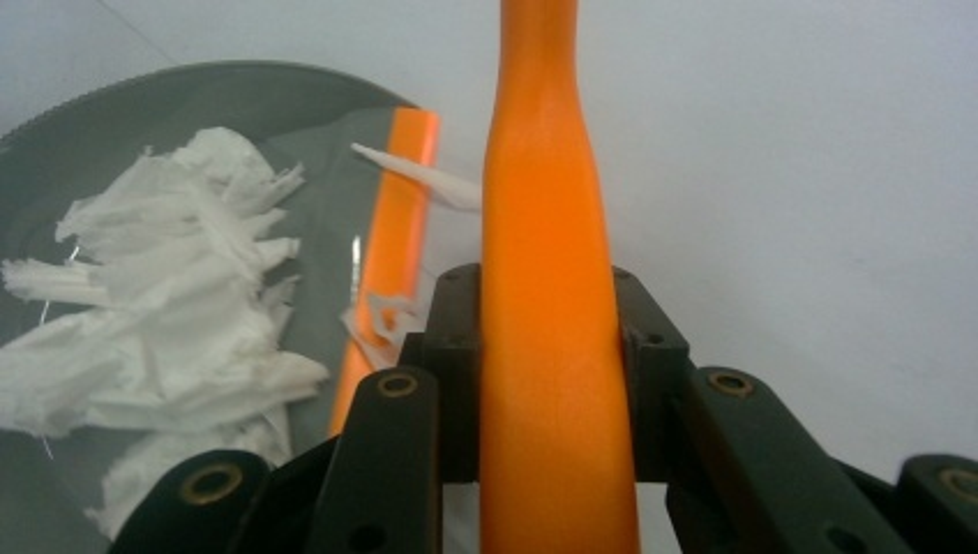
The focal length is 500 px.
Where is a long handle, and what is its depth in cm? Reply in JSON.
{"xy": [554, 455], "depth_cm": 7.3}
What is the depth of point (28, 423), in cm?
15.3
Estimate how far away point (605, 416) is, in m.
0.075
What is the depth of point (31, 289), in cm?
17.1
